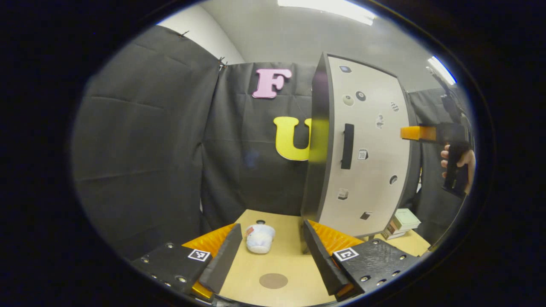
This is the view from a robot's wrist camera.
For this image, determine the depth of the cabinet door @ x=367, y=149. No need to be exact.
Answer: Approx. 37cm
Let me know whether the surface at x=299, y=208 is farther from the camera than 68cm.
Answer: Yes
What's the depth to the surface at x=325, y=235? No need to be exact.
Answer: Approx. 10cm
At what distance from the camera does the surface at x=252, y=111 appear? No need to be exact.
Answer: Approx. 91cm
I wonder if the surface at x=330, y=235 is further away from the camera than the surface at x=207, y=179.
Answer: No
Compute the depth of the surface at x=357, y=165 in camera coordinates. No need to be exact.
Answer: Approx. 38cm
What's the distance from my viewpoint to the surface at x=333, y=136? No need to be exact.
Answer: Approx. 38cm
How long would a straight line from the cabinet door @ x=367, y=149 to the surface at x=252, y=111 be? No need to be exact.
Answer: Approx. 78cm
